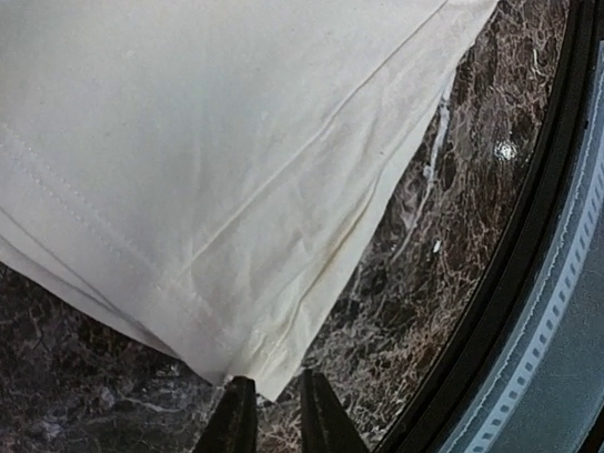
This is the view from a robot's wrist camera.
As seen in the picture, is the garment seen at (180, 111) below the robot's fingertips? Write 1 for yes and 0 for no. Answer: 0
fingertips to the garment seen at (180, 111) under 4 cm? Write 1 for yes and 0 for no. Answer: 0
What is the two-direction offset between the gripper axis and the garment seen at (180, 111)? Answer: 2.6 cm to the left, 6.6 cm up
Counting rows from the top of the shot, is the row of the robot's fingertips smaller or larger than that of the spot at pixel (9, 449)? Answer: smaller
